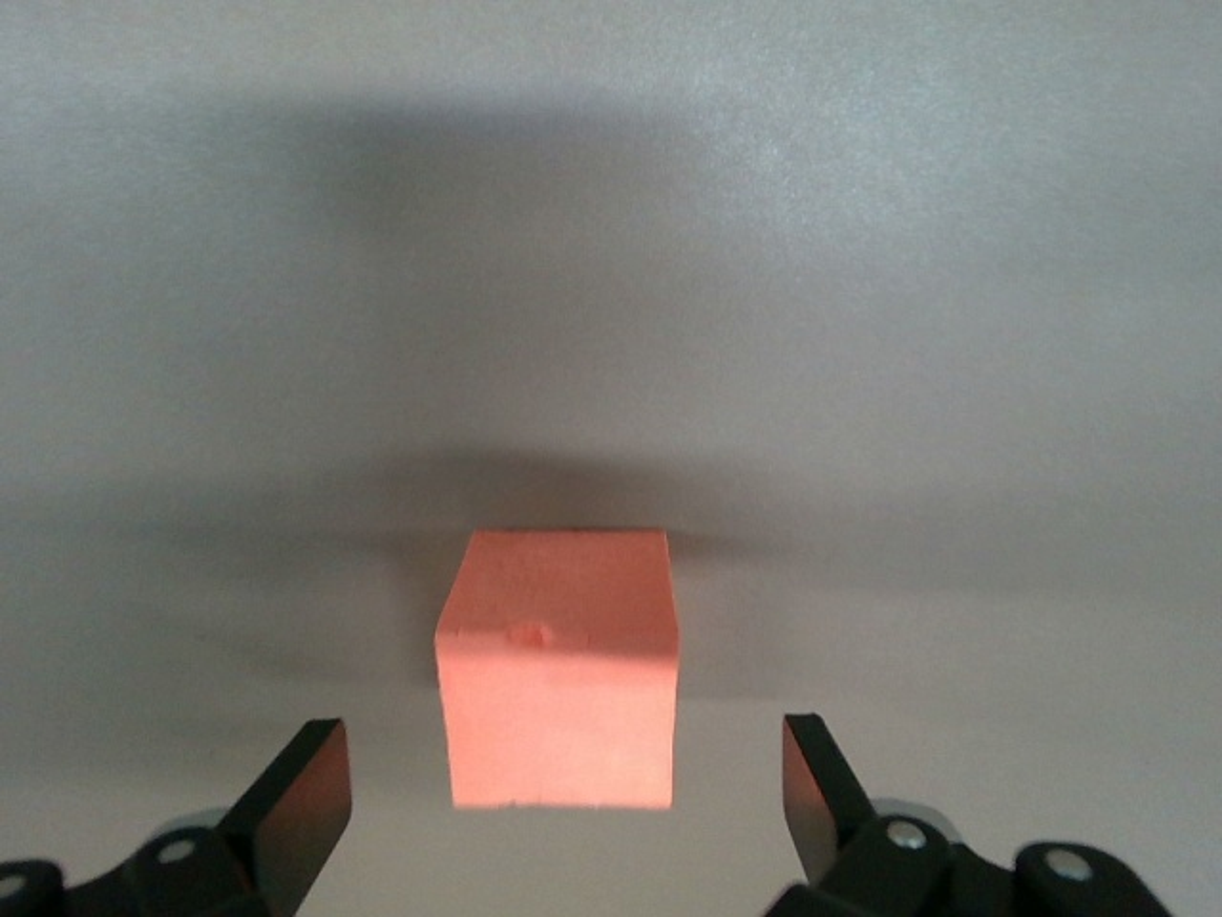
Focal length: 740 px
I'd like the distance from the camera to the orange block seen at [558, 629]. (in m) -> Roughly 0.197 m
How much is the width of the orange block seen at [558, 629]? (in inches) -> Roughly 2.4 in
